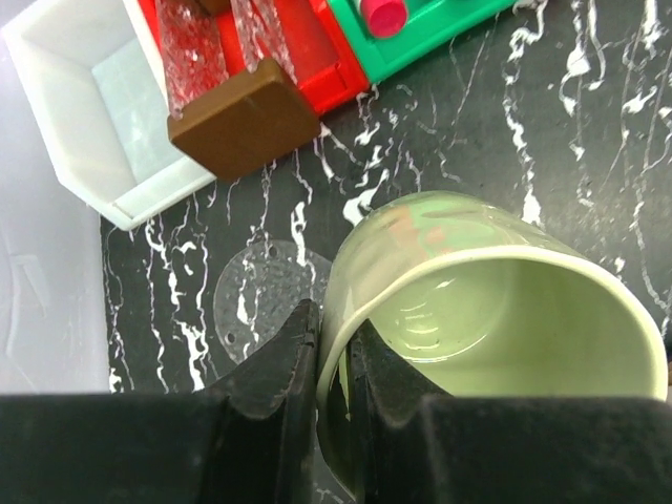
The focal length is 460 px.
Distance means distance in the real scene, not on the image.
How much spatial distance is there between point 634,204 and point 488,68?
0.140 meters

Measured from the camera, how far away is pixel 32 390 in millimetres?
371

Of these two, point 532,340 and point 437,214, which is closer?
point 437,214

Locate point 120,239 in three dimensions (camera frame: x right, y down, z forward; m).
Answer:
(-0.204, -0.011, 0.429)

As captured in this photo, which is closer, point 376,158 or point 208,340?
point 376,158

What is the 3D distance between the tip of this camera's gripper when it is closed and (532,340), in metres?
0.074

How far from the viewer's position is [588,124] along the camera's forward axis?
31.3cm

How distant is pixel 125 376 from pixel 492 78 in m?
0.411

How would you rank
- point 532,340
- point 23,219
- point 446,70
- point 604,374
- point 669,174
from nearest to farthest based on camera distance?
point 604,374
point 532,340
point 669,174
point 446,70
point 23,219

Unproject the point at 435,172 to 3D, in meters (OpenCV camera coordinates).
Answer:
(0.075, -0.060, 0.344)

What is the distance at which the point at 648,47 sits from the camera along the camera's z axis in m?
0.303

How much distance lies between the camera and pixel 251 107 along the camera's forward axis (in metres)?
0.258

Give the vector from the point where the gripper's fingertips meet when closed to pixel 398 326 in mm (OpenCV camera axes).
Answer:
(26, 11, 36)

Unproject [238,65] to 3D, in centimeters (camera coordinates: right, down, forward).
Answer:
(-8.2, -15.8, 38.6)

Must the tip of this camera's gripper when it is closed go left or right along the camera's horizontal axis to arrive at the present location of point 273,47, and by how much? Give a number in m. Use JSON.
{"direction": "left", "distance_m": 0.042}

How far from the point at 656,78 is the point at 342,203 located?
0.767 feet

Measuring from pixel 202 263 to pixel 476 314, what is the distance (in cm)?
28.1

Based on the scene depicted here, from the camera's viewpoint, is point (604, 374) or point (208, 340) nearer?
point (604, 374)

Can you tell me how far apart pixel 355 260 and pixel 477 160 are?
0.792ft

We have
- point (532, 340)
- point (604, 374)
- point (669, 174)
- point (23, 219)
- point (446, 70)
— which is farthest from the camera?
point (23, 219)

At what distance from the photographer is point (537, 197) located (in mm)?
323

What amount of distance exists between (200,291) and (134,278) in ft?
0.233

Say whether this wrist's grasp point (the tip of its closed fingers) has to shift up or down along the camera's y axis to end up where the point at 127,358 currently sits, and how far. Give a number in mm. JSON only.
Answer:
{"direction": "down", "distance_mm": 82}

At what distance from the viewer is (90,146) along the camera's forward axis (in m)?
0.386

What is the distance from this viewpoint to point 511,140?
0.328 m

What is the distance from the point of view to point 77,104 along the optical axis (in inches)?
15.50

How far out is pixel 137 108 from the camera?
0.421 m
